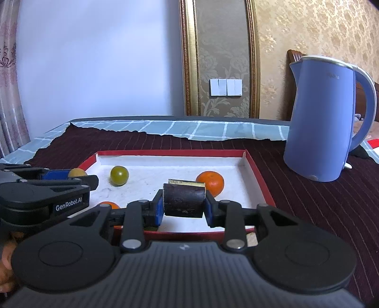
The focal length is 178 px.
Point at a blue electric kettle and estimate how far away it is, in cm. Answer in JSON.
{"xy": [324, 118], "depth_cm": 23.0}
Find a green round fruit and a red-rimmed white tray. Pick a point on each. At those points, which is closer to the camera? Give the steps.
Green round fruit: pixel (119, 175), depth ≈ 28.3 cm
Red-rimmed white tray: pixel (258, 175), depth ≈ 25.2 cm
Depths: 25.2 < 28.3
Closer: red-rimmed white tray
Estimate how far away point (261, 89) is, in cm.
90.2
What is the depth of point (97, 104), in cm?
96.5
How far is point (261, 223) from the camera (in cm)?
7.3
